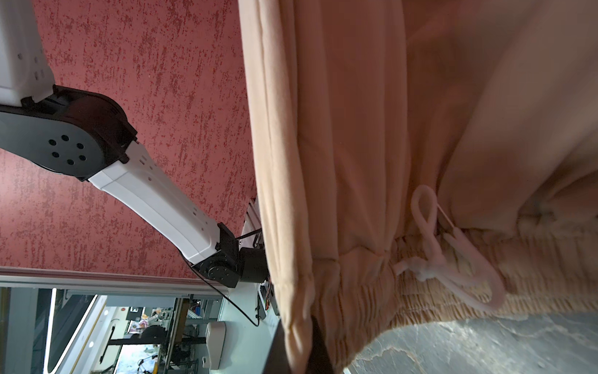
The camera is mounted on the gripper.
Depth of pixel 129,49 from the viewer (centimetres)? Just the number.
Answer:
58.3
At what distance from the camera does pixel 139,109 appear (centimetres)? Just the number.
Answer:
61.9
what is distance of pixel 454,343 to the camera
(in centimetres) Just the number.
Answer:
17.6
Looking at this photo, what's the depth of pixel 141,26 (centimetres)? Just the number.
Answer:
58.2
